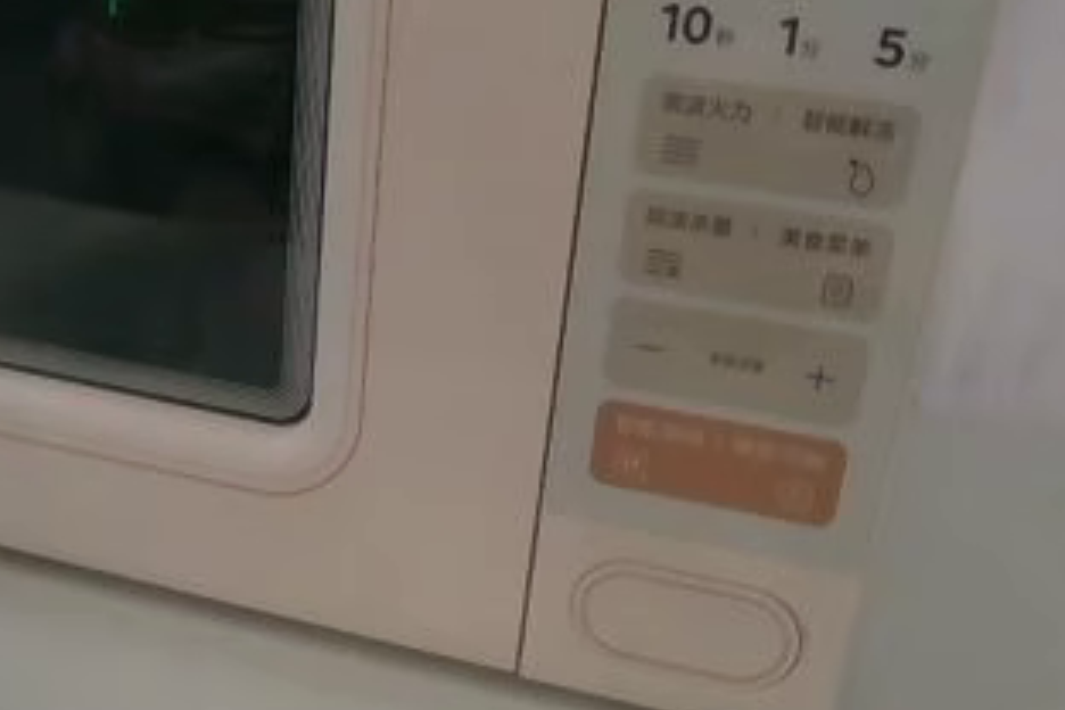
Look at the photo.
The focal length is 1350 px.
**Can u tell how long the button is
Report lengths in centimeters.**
Approx. 5.7 cm

